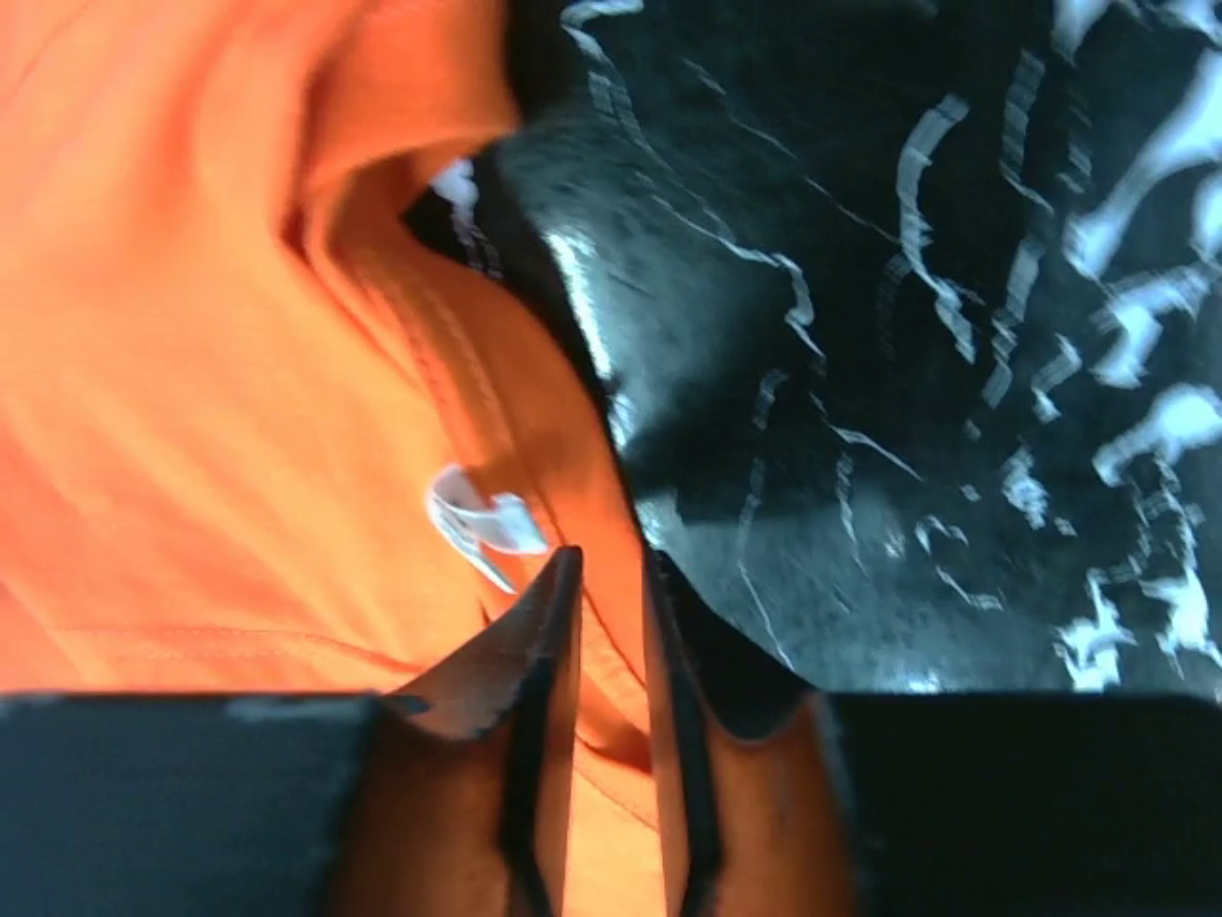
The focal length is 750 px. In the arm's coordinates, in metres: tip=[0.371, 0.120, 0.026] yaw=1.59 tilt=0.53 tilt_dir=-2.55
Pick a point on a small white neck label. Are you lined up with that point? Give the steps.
Small white neck label: pixel (503, 526)
Where the gripper would land: (625, 537)
Offset right in the image ~ -0.018 m
Offset up in the image ~ 0.010 m
Image right, in the arm's axes = (cos(yaw), sin(yaw)) = (cos(1.59), sin(1.59)) = (-0.019, 1.000)
Image up, in the arm's axes = (-sin(yaw), cos(yaw)) = (-1.000, -0.019)
Move = offset right * image right + offset up * image up = -0.018 * (-0.019, 1.000) + 0.010 * (-1.000, -0.019) = (-0.010, -0.018) m
Target = tip + move = (0.371, 0.120) + (-0.010, -0.018) = (0.361, 0.102) m
Length of the move = sqrt((-0.010)**2 + (-0.018)**2) = 0.021 m
Lined up (within 0.02 m)? 0.021 >= 0.02, so no
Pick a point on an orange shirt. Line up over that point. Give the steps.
Orange shirt: pixel (249, 371)
Where the gripper would land: (625, 537)
Offset right in the image ~ -0.086 m
Offset up in the image ~ 0.031 m
Image right, in the arm's axes = (cos(yaw), sin(yaw)) = (cos(1.59), sin(1.59)) = (-0.019, 1.000)
Image up, in the arm's axes = (-sin(yaw), cos(yaw)) = (-1.000, -0.019)
Move = offset right * image right + offset up * image up = -0.086 * (-0.019, 1.000) + 0.031 * (-1.000, -0.019) = (-0.029, -0.087) m
Target = tip + move = (0.371, 0.120) + (-0.029, -0.087) = (0.342, 0.033) m
Length of the move = sqrt((-0.029)**2 + (-0.087)**2) = 0.092 m
Already lined up (within 0.02 m)? 0.092 >= 0.02, so no
